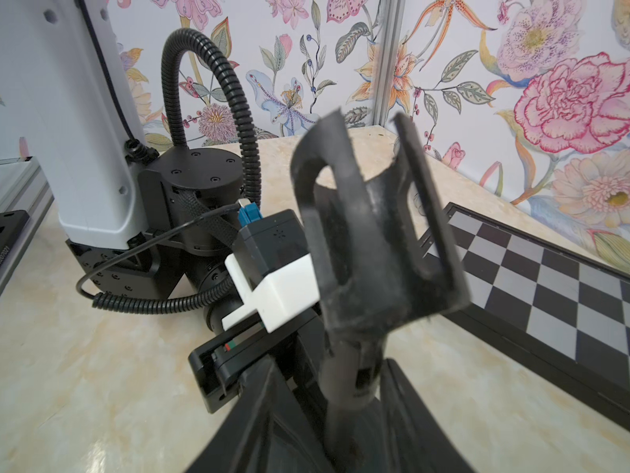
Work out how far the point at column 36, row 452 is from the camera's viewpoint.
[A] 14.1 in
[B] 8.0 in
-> B
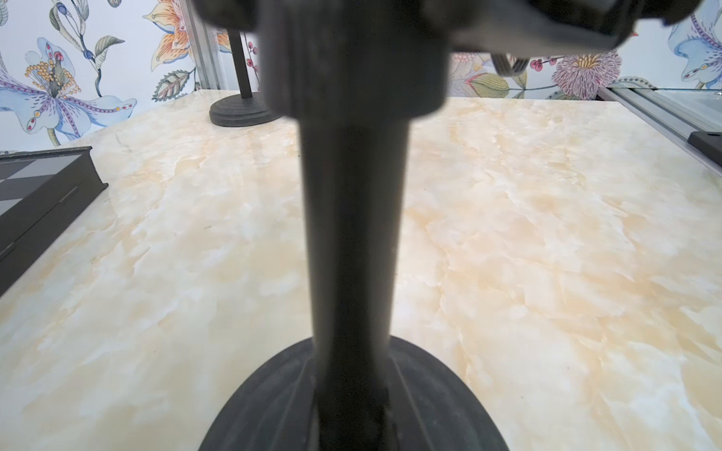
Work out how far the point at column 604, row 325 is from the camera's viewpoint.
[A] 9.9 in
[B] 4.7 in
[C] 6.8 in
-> C
